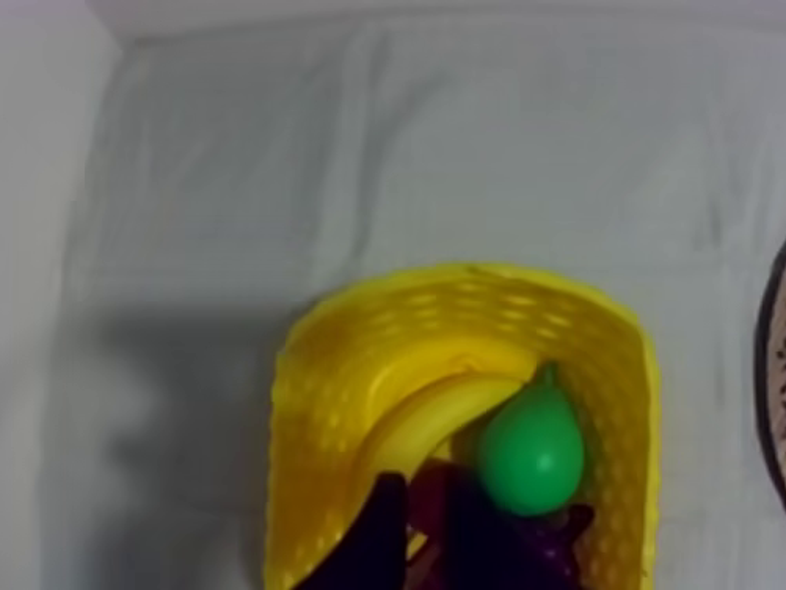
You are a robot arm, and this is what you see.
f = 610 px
The span of the green toy pear from edge to edge is 6.1 centimetres.
The real-world distance between the green toy pear near 529,451 and the yellow basket near 424,322 is approximately 9.2 centimetres.
From the lens, the banana is about 34.7 centimetres away.
Along the camera's viewing axis, the green toy pear is 32.2 centimetres out.
